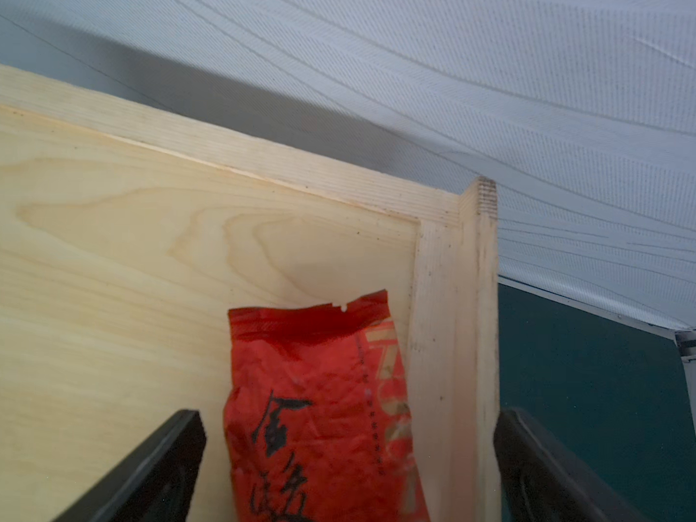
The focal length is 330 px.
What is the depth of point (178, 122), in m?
0.155
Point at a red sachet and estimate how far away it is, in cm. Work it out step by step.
Position in the image: (318, 413)
Edges: (226, 442), (410, 415)
Apparent span = sqrt((410 - 226)^2 + (442 - 415)^2) = 186 px
Actual span ≈ 5.1 cm
Distance = focal length * actual span / apparent span = 330 * 5.1 / 186 = 9.0 cm
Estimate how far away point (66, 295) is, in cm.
11.7
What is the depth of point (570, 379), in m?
0.373
